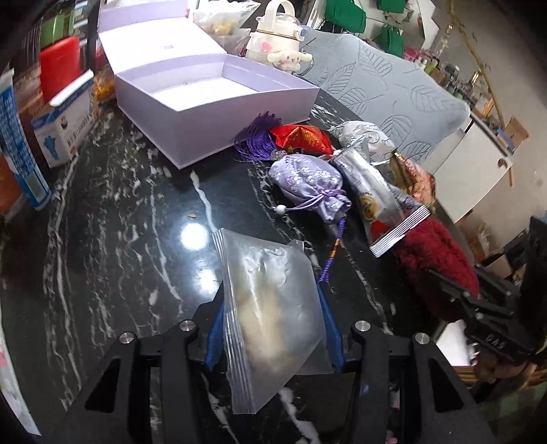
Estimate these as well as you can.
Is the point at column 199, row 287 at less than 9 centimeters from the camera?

Nope.

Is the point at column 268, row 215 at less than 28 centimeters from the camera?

Yep.

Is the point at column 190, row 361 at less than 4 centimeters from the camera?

Nope.

